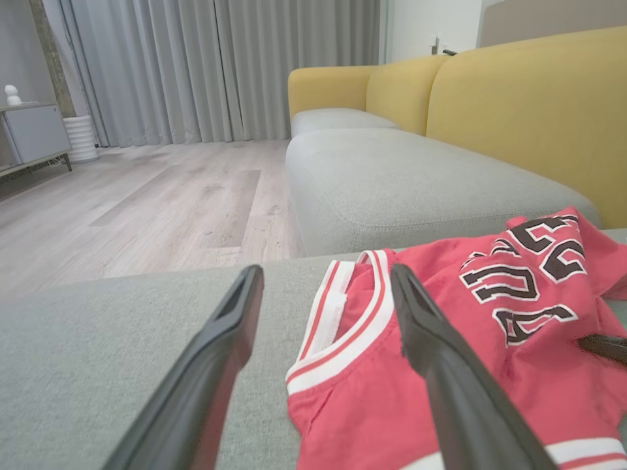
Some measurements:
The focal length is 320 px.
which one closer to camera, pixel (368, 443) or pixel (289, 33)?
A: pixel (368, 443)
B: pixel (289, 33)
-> A
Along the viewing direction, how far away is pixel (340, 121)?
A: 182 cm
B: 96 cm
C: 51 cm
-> A
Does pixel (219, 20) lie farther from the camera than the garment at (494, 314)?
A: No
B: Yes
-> B
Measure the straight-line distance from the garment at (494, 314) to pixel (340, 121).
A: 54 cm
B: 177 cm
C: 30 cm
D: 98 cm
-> B
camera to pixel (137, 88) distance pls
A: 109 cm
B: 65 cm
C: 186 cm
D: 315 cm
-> D
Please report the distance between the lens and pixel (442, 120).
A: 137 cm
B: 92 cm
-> A
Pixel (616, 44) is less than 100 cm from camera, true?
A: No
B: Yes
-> B
